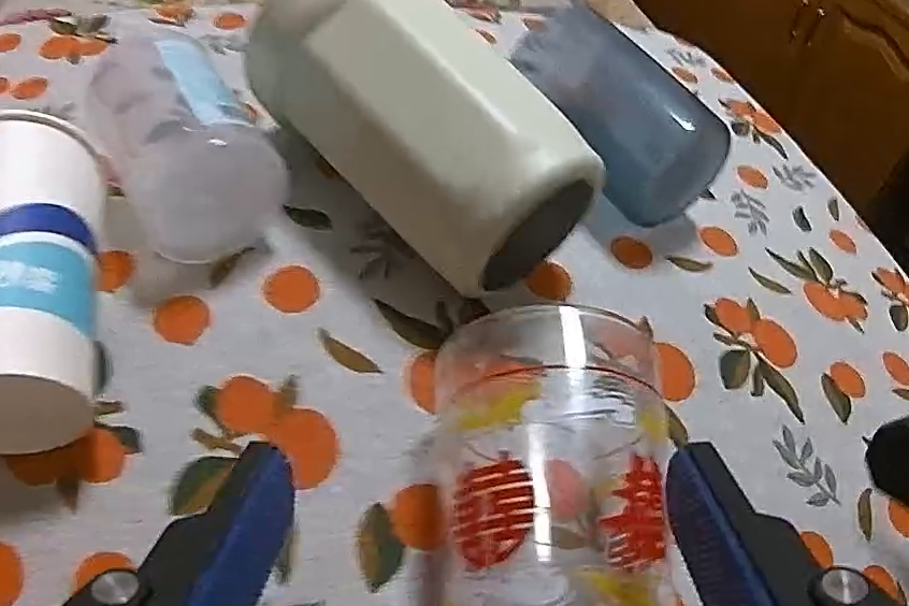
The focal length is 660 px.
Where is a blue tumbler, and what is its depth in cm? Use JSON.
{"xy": [660, 142], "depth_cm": 26.5}
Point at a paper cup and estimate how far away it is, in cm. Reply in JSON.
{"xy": [15, 186], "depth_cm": 15.0}
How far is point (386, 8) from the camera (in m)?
0.222
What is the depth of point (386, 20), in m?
0.219
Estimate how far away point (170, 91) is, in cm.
20.2
